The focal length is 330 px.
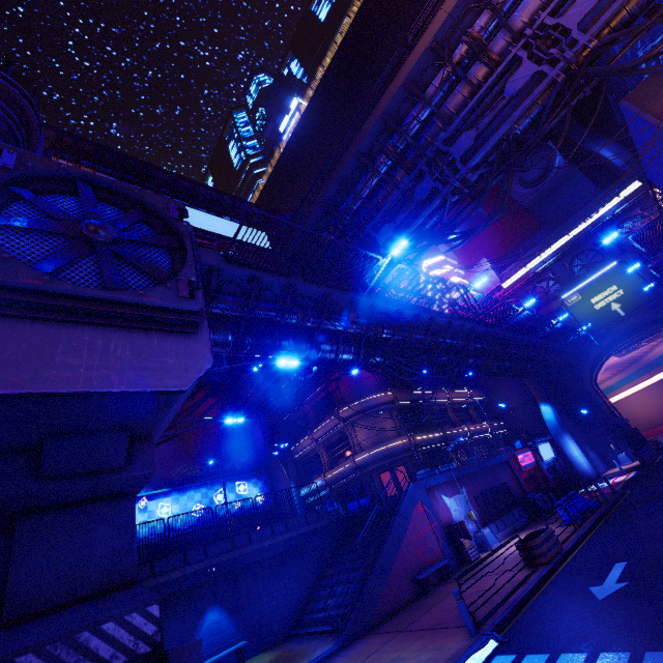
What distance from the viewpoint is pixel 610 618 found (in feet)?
26.1

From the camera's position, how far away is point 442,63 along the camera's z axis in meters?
13.7

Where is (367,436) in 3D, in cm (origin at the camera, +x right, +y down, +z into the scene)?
(337, 991, 3123)

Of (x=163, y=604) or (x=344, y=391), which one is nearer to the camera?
(x=163, y=604)

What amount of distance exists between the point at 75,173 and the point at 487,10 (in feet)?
51.6

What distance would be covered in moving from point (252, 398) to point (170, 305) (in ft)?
63.7

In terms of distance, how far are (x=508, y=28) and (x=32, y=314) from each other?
18.2m

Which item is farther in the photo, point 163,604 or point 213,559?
point 213,559

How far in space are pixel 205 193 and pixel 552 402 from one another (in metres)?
50.2

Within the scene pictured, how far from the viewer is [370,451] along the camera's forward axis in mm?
29672

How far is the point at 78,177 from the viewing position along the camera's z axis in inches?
322

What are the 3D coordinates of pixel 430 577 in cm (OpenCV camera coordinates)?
(497, 1236, 1666)

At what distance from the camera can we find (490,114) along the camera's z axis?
13.3m

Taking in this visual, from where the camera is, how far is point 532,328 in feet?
92.8

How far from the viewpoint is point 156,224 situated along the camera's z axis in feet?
30.0

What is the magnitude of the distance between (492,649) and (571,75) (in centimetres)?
1813

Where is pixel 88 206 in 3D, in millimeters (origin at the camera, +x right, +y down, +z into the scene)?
(-5739, -2949, 7832)

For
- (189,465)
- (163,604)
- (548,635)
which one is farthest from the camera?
(189,465)

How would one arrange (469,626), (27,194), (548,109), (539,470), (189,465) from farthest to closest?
(539,470), (189,465), (548,109), (469,626), (27,194)

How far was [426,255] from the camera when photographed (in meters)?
56.2

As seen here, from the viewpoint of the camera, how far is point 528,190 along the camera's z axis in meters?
44.1

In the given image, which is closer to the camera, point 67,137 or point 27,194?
point 27,194

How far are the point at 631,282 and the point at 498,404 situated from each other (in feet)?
63.7
